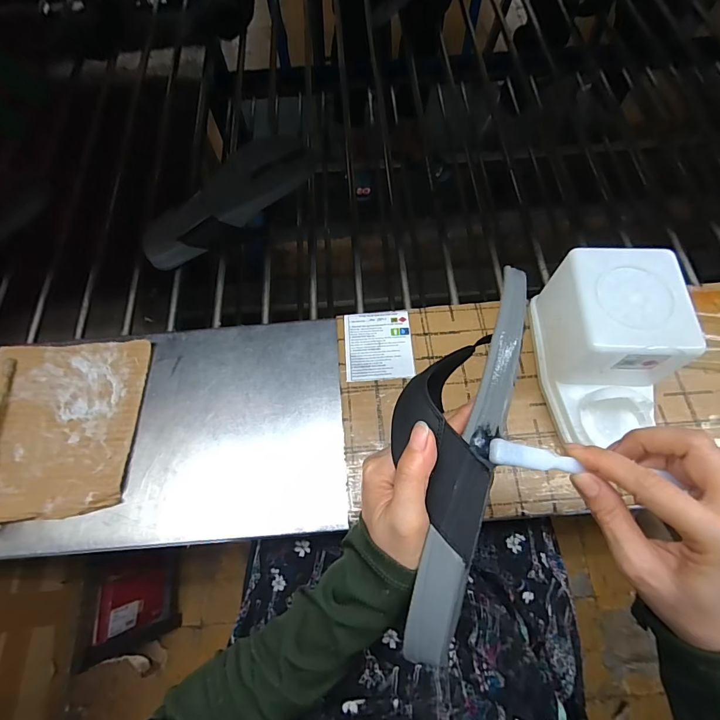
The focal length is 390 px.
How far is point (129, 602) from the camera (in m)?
0.846
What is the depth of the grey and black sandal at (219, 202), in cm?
52.5
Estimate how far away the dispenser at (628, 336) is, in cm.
37.5
